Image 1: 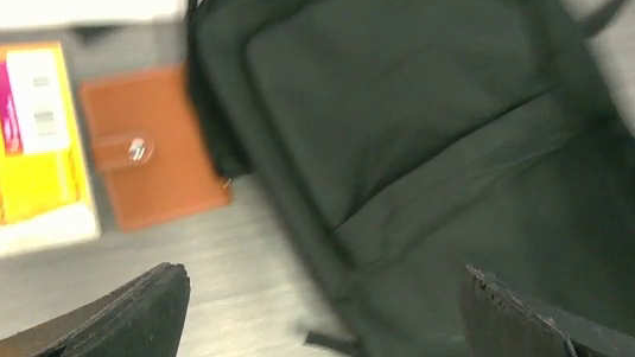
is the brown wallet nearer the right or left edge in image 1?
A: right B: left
B

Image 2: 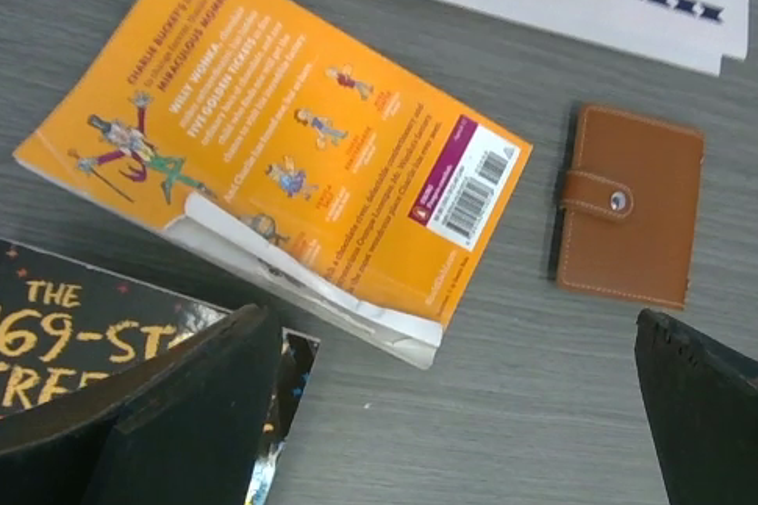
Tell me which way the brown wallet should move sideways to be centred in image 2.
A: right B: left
B

